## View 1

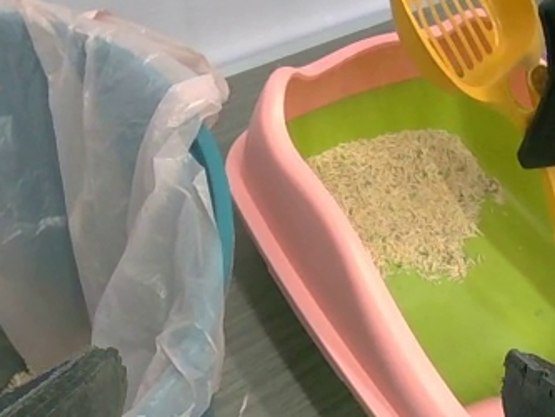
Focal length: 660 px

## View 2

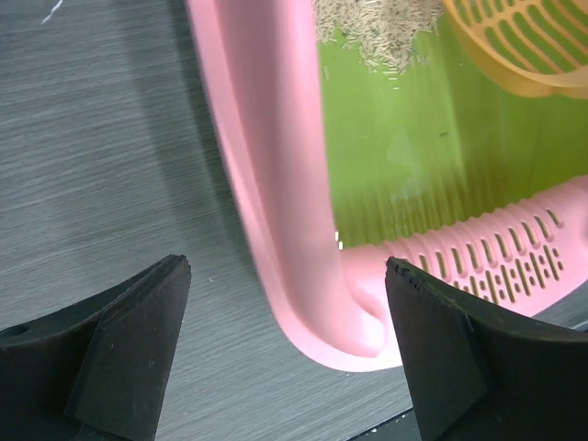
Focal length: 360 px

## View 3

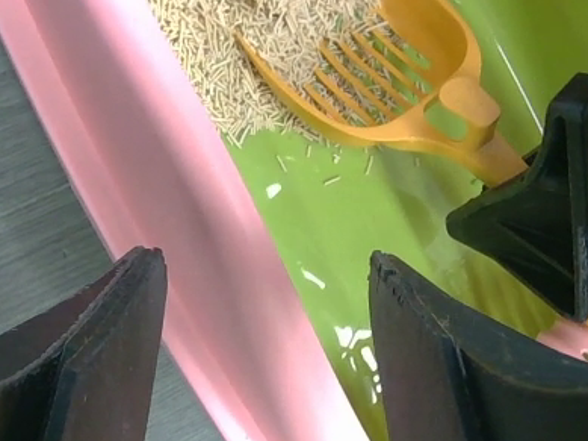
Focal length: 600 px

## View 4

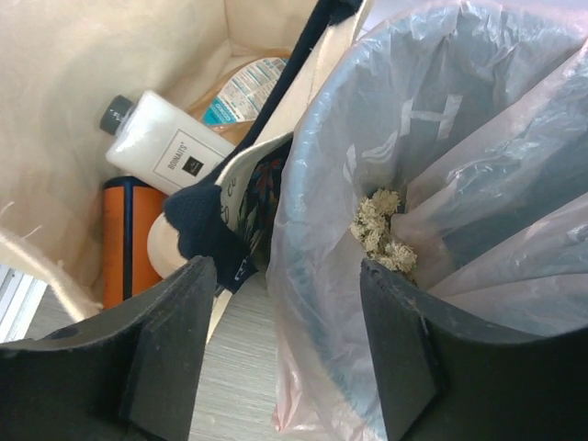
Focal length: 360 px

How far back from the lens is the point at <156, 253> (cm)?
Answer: 28.0 centimeters.
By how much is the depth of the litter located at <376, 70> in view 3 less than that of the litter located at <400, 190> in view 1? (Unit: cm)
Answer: 26.6 centimeters.
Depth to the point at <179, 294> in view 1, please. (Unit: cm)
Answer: 20.8 centimeters.
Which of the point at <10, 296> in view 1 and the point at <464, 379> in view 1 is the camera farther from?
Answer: The point at <464, 379> in view 1.
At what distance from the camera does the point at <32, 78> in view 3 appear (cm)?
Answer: 19.9 centimeters.
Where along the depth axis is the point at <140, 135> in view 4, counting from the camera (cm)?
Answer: 31.3 centimeters.
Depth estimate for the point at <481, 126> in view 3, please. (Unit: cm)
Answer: 26.3 centimeters.
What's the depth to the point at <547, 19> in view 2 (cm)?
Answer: 22.8 centimeters.
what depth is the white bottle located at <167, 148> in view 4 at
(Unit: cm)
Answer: 32.2 centimeters.
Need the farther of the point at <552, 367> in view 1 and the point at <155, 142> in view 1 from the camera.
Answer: The point at <155, 142> in view 1.
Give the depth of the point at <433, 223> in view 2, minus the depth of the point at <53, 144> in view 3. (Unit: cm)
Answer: 11.6 centimeters.
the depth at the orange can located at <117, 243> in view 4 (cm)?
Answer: 34.2 centimeters.
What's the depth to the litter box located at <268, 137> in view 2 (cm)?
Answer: 15.9 centimeters.
